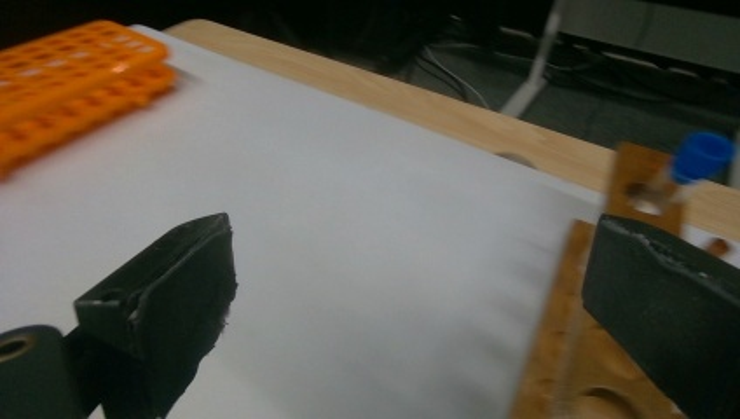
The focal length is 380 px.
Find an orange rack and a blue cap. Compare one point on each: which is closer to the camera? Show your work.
Orange rack: at (86, 74), depth: about 35.0 cm
Blue cap: at (705, 152), depth: about 15.3 cm
Depths: 15.3 < 35.0
Closer to the camera: blue cap
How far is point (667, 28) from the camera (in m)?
1.261
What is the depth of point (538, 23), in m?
1.811
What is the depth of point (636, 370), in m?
0.132
